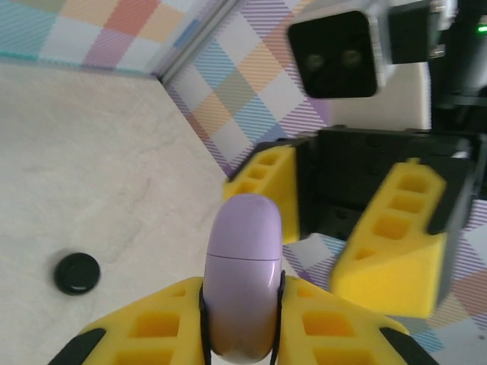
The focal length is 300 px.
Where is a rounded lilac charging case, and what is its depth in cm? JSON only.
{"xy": [244, 254], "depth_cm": 7.3}
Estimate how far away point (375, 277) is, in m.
0.095
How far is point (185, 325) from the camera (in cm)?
6.5
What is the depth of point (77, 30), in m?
0.517
